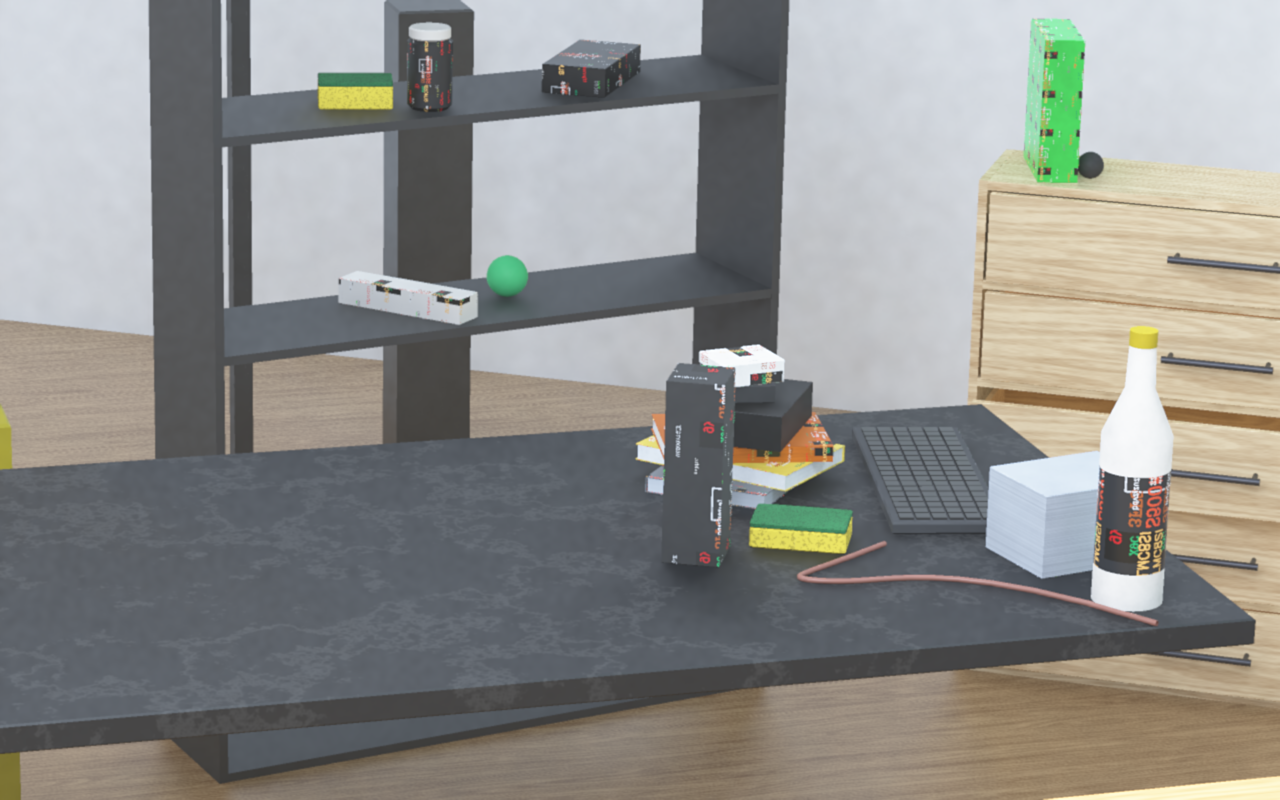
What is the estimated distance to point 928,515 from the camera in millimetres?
4252

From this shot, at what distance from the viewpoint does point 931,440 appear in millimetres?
4521

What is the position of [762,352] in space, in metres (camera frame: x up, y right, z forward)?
(0.055, 0.143, 4.395)

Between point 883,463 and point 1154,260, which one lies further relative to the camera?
point 1154,260

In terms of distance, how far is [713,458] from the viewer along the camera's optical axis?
13.397ft

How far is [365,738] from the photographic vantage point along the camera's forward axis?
17.573ft

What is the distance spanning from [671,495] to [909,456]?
45.5cm

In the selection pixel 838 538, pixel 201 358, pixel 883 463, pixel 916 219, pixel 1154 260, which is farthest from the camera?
pixel 916 219

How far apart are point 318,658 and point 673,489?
484 millimetres

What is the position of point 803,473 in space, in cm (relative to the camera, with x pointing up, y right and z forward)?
(-8.5, 18.9, 435.2)

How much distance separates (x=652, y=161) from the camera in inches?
273.25

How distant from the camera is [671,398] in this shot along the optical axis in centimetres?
407.3

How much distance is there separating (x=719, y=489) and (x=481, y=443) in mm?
514

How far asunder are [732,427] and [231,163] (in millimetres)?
1996

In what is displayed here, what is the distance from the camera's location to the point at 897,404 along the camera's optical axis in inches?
273.11

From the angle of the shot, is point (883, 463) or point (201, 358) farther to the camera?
point (201, 358)

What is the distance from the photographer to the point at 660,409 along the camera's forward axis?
6945mm

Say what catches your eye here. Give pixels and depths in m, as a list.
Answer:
- bottle (1133,488): 3.977 m
